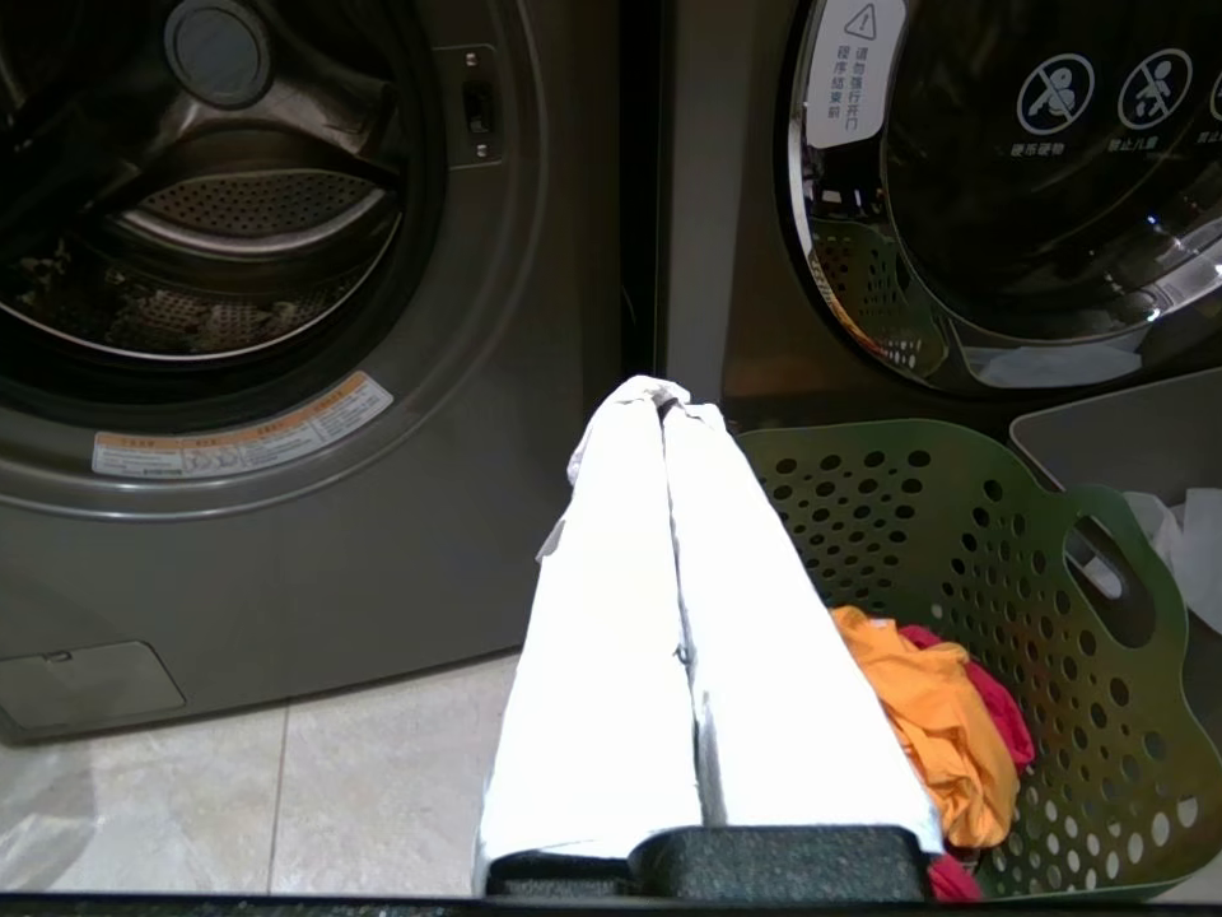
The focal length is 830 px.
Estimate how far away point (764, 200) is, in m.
0.598
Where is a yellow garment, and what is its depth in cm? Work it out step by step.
Location: (936, 711)
Edge pixels: (892, 621), (1004, 838)
Size in the image = sqrt((1004 - 892)**2 + (838 - 621)**2) = 244 px
Real size ~ 18.1 cm
Depth = focal length * real size / size in the image = 830 * 18.1 / 244 = 61.6 cm
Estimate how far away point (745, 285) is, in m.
0.645
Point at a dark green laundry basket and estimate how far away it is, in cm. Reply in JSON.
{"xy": [924, 524], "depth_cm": 76.3}
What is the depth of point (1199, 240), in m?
0.676
